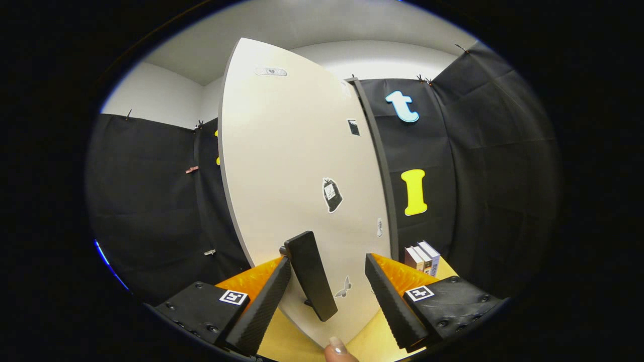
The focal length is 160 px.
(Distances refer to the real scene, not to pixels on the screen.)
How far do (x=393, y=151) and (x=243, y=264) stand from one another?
4.367 feet

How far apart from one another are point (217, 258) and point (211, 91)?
1.712 meters

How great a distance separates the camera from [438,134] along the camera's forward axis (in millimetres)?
861

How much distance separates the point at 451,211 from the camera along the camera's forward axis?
883 mm

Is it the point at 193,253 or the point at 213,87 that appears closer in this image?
the point at 193,253

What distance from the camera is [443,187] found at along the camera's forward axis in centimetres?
88.6

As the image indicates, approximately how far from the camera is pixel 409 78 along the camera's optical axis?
2.852ft

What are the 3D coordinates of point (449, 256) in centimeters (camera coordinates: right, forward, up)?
(94.3, 87.9, -60.3)

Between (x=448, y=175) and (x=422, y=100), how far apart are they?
0.630m

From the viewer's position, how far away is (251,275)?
9.7cm

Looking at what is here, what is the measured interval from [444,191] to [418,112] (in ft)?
2.067

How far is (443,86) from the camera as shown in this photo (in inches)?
28.35

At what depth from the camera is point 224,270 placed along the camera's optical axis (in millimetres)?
912

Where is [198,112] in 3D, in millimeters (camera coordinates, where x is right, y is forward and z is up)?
(-1208, 1050, 822)

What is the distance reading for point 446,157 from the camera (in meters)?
0.865

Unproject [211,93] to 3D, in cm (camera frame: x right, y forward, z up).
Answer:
(-110.4, 103.9, 105.0)

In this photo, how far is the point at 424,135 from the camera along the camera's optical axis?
0.883 metres

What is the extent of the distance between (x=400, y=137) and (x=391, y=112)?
0.676ft

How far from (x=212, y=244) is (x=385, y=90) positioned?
5.756ft
